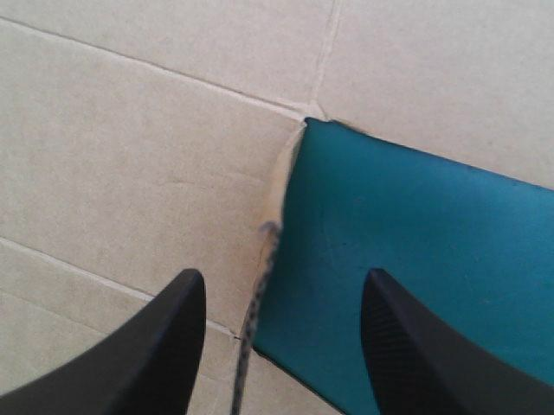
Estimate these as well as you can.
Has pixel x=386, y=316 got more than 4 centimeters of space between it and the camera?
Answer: Yes
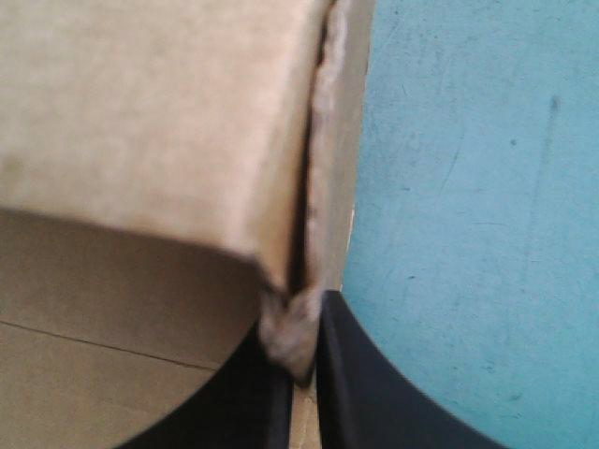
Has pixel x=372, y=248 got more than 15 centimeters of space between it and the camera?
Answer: Yes
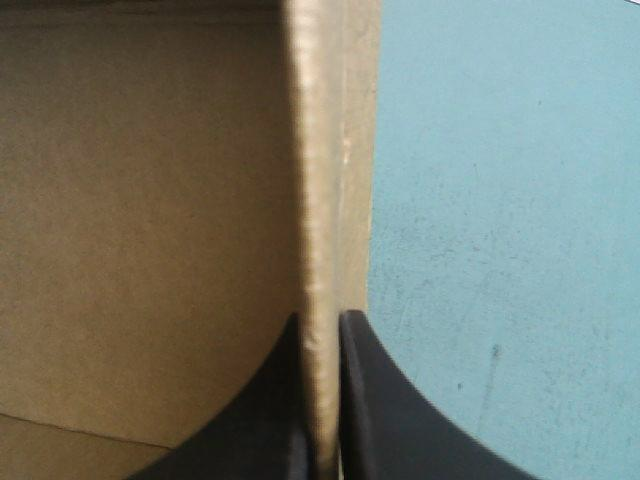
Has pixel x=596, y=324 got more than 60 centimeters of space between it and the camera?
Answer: No
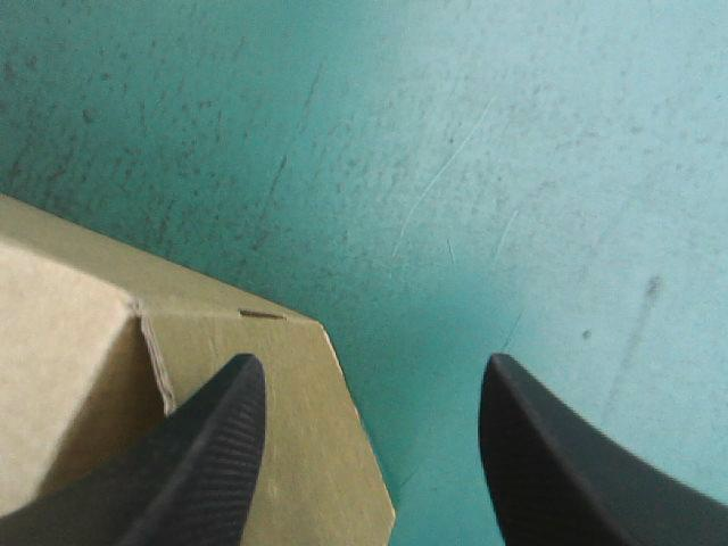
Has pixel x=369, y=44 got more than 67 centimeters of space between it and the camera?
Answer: No
